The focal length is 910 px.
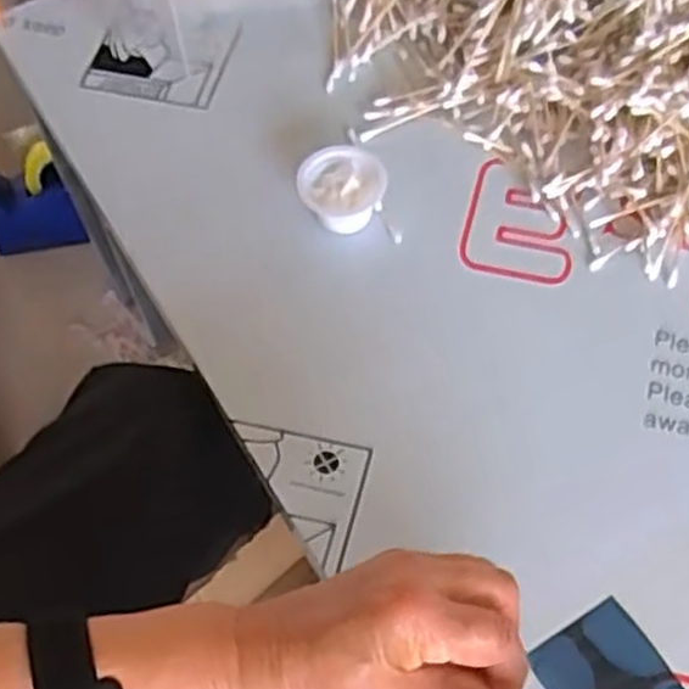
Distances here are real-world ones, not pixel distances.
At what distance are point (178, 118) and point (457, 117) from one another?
0.190 m

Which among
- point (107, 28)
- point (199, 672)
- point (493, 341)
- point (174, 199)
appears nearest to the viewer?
point (199, 672)

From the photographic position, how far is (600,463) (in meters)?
0.504

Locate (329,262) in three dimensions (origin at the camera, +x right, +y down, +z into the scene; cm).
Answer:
(-0.8, -4.9, 59.0)

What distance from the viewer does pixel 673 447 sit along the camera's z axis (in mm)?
502

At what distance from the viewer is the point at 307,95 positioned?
2.147 ft

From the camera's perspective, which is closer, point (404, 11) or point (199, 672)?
point (199, 672)

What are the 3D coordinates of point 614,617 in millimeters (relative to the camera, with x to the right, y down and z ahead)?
(142, 143, 452)

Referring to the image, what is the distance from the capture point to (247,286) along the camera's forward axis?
23.11 inches

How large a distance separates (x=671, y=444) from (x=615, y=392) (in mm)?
44

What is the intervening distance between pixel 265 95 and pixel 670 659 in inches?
17.76

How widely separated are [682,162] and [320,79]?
25.0 centimetres

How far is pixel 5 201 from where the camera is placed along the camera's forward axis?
1.116 m

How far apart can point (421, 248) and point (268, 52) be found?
19.4 centimetres

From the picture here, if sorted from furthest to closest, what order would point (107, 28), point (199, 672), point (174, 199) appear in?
point (107, 28), point (174, 199), point (199, 672)

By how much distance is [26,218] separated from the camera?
112.1 centimetres

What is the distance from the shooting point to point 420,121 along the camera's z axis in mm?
632

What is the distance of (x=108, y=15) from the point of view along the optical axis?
2.306 ft

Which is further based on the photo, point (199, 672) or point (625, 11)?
point (625, 11)

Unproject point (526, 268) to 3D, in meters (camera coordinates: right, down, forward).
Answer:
(0.115, -0.045, 0.575)

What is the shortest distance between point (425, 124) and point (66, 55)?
26.2 cm

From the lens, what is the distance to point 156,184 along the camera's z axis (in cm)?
63.0
